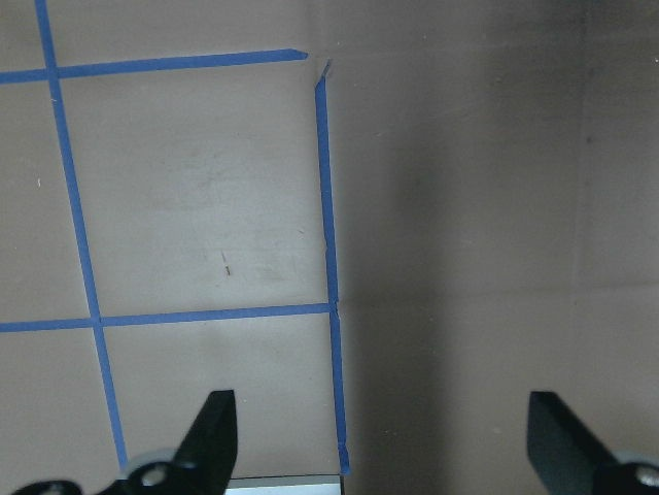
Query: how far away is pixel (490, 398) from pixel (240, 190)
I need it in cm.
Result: 33.3 cm
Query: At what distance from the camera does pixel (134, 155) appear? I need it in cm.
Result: 44.6 cm
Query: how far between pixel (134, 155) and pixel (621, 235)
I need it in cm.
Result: 47.0 cm
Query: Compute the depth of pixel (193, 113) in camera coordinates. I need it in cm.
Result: 43.8 cm
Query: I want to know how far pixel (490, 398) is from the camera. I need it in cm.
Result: 49.9 cm
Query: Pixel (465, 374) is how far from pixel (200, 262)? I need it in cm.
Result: 29.3 cm
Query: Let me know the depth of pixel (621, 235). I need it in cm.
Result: 46.1 cm
